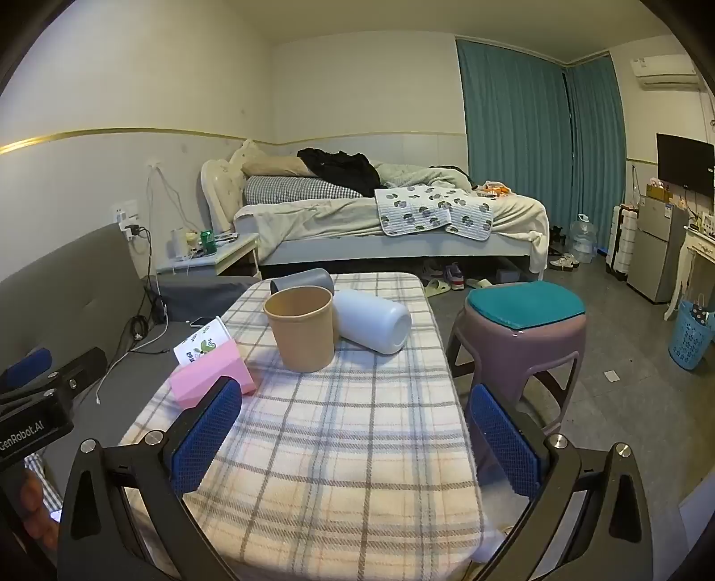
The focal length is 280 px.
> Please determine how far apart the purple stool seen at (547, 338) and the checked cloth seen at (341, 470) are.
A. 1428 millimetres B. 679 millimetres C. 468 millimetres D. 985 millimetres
C. 468 millimetres
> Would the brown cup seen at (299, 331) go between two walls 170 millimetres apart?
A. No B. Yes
B. Yes
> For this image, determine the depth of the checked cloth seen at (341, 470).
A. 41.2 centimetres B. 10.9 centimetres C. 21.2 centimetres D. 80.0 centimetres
C. 21.2 centimetres
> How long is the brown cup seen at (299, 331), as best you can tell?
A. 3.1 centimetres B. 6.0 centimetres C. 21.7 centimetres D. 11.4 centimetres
D. 11.4 centimetres
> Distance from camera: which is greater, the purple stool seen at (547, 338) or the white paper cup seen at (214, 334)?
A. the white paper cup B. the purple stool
B. the purple stool
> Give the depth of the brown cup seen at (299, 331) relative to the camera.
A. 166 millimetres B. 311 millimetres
B. 311 millimetres
